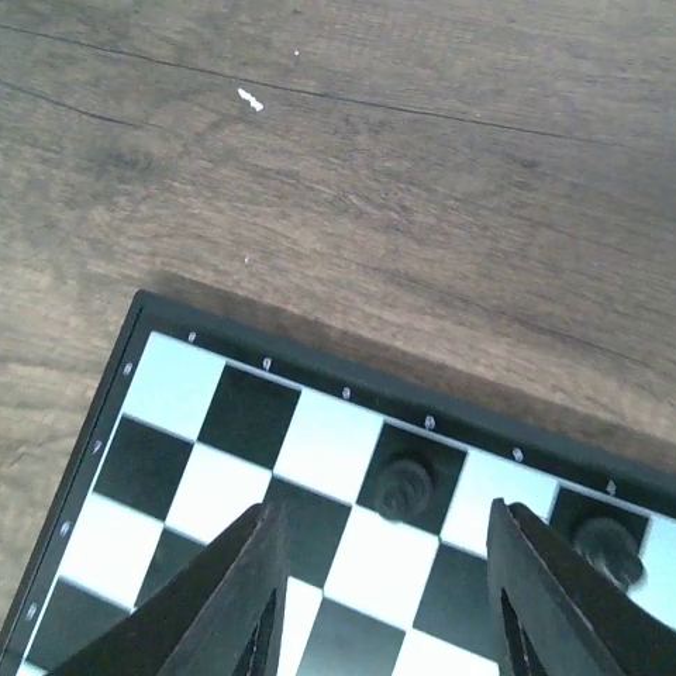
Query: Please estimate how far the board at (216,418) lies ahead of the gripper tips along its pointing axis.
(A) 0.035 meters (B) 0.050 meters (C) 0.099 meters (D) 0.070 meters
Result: C
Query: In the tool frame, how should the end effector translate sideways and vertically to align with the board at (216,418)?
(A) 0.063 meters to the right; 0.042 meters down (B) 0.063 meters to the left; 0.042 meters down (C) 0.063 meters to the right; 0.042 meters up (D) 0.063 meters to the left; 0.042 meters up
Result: B
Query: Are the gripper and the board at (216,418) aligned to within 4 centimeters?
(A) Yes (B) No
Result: B
